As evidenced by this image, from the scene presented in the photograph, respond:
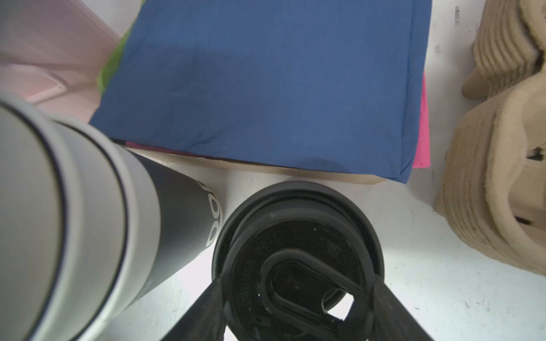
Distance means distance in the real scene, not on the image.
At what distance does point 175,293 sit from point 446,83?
12.26 inches

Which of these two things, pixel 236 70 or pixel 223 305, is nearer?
pixel 223 305

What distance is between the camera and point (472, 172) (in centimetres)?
11.6

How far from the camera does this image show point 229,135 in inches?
4.99

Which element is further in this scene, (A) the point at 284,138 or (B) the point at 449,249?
(B) the point at 449,249

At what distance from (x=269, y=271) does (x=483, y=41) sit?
0.725 ft

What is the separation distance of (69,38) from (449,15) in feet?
1.063

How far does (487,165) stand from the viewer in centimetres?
10.9

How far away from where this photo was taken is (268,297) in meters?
0.087

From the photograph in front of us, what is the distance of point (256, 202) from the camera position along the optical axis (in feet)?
0.317

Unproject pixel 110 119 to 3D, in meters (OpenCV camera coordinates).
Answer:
(-0.112, -0.035, 0.125)

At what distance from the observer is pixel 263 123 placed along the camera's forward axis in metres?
0.127

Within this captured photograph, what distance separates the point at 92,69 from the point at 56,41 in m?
0.021

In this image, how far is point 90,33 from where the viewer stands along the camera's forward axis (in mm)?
127

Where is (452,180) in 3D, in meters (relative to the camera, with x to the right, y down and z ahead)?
(0.115, 0.003, 0.129)

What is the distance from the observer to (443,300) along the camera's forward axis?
0.521 ft

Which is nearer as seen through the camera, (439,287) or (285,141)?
(285,141)

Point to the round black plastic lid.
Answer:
(295,212)
